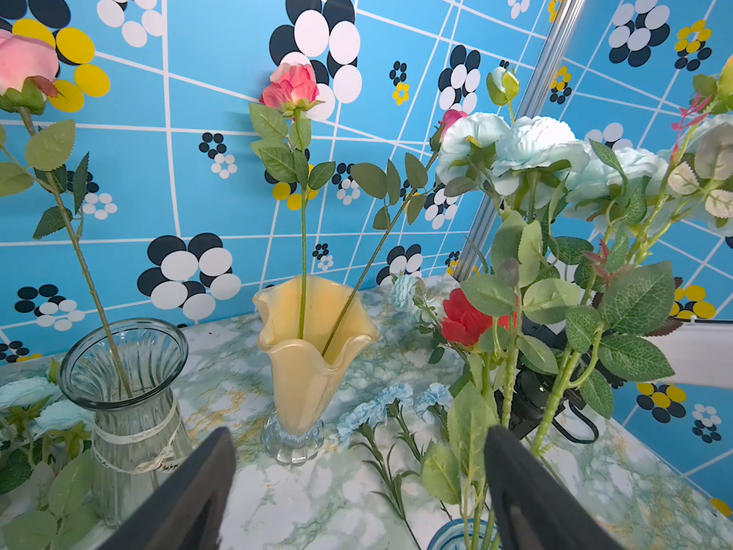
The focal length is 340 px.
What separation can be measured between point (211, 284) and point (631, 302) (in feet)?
1.97

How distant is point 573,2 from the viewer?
0.69 meters

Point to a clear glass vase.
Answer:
(127, 388)

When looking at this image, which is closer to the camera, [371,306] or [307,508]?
[307,508]

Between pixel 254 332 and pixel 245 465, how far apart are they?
0.791 feet

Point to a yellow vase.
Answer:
(315, 346)

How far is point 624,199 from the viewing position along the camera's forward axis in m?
0.24

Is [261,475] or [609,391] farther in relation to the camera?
[261,475]

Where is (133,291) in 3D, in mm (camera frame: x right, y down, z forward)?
(-386, 24, 539)

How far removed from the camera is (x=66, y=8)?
327 millimetres

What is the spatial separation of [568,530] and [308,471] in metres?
0.48

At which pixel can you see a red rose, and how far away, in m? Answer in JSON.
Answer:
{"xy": [461, 318], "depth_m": 0.325}

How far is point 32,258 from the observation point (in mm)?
436

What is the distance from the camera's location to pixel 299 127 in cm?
46.4

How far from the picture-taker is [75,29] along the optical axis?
0.34 metres

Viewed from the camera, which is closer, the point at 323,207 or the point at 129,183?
the point at 129,183

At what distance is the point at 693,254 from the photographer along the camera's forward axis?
634 millimetres

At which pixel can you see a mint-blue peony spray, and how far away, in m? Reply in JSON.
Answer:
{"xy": [533, 149], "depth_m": 0.252}

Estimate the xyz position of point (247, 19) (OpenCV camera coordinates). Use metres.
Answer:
(-0.158, -0.316, 0.417)

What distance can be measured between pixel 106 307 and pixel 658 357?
68.2cm

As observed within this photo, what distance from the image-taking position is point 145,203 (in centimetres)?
47.8
